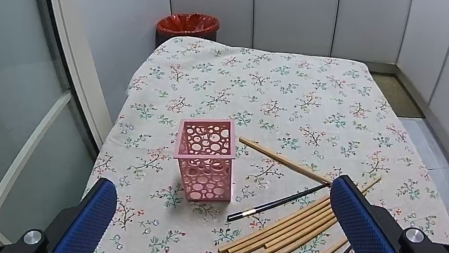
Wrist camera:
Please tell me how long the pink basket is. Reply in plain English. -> I'd put the pink basket at 11.7 centimeters.
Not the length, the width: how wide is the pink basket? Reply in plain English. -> It measures about 6.8 centimeters.
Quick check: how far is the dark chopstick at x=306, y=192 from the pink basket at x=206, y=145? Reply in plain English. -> About 17.2 centimeters.
